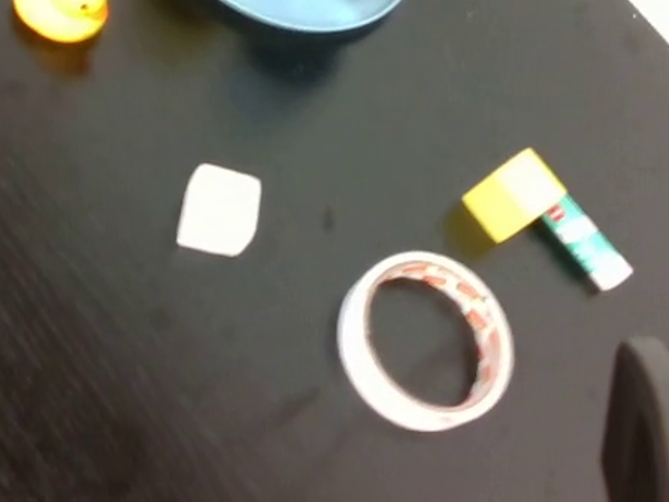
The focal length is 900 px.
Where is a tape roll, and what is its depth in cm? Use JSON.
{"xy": [432, 269], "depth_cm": 51.0}
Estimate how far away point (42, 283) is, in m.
0.444
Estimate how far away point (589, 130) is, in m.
0.639
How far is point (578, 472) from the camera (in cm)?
50.2
